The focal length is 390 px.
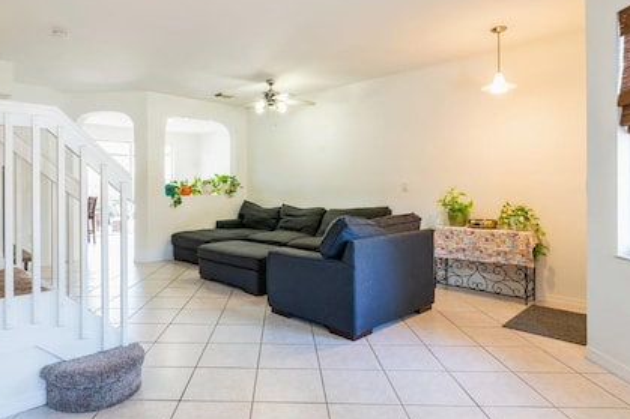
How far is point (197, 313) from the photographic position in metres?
3.54

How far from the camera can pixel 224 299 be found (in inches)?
157

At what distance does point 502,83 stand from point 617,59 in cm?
110

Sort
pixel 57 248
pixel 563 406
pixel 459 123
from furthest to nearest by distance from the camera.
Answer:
pixel 459 123 > pixel 563 406 > pixel 57 248

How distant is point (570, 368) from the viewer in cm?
280

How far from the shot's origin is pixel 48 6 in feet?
8.93

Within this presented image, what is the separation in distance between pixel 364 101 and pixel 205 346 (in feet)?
12.8

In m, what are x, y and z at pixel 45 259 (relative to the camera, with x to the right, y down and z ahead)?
(-3.49, 0.64, 4.64)

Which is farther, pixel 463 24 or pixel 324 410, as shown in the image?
pixel 463 24

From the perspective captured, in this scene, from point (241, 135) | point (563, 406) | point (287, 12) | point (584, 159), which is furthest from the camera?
point (241, 135)

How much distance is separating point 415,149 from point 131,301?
373 cm

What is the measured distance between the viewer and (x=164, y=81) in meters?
4.95

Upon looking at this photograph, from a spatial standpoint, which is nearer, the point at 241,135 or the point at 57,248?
the point at 57,248

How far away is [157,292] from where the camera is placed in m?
4.13

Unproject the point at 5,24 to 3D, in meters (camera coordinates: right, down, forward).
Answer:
(-2.74, -1.63, 2.98)

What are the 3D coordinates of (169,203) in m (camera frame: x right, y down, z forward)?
(-2.31, -0.10, 5.82)

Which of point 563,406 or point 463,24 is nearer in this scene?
point 563,406

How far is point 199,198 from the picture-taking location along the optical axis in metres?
6.26

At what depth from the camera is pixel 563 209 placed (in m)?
4.11

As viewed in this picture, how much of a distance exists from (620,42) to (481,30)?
135 cm

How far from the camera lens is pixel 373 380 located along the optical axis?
251 cm

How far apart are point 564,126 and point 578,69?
0.53 meters

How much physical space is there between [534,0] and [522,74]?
3.76ft
